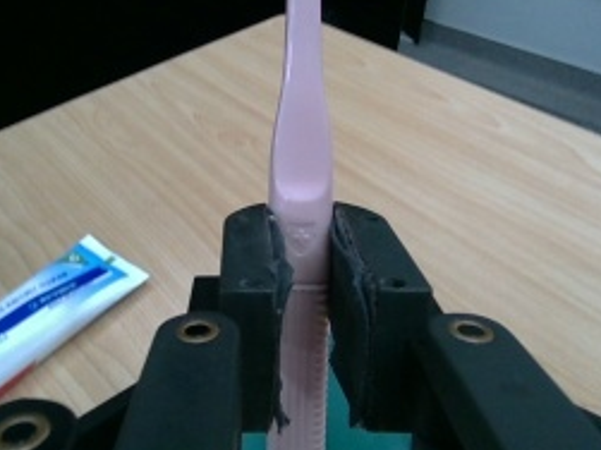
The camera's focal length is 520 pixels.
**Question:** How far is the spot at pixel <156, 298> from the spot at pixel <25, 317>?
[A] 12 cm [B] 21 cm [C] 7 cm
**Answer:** C

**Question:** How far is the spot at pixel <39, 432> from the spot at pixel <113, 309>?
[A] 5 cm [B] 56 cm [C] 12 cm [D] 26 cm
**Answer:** D

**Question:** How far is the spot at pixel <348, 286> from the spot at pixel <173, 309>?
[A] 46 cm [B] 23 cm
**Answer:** B

